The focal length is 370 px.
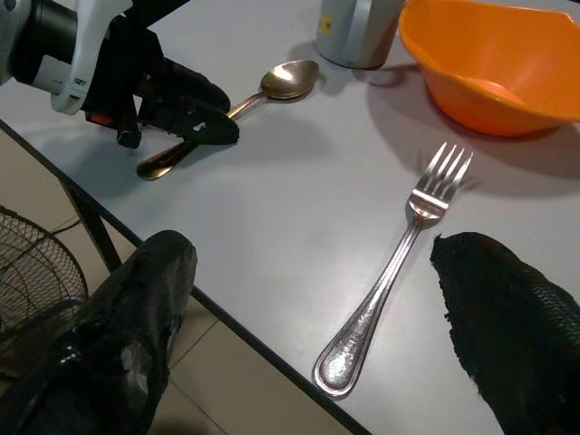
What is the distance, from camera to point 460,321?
0.087 meters

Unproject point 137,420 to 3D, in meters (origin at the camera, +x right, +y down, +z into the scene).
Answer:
(-0.026, 0.036, 0.064)

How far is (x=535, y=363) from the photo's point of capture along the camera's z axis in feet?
0.207

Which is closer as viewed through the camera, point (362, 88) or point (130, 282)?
point (130, 282)

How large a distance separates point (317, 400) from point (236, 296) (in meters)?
0.067

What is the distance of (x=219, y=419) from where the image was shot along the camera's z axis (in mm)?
773

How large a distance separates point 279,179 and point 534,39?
0.280 m

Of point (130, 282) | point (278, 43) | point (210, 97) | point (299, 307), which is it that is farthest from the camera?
point (278, 43)

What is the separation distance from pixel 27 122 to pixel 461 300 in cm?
30.3

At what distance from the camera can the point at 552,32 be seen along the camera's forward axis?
1.088ft

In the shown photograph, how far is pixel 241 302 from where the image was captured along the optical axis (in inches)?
8.01

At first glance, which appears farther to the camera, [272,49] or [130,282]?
[272,49]

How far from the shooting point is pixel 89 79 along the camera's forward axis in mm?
190

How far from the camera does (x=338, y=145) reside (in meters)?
0.282

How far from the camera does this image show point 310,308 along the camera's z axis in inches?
7.98

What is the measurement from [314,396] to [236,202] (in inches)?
4.83

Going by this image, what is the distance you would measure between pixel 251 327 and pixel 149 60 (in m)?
0.162

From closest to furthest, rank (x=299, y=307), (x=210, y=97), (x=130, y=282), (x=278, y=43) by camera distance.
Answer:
(x=130, y=282)
(x=299, y=307)
(x=210, y=97)
(x=278, y=43)

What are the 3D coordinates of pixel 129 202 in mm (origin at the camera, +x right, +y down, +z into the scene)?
(-102, -7, 233)

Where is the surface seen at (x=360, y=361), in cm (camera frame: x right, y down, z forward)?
(3.5, 7.5, 18.8)

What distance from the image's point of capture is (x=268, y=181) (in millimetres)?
253

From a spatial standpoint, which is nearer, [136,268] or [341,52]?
[136,268]

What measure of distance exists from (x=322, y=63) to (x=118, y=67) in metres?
0.199
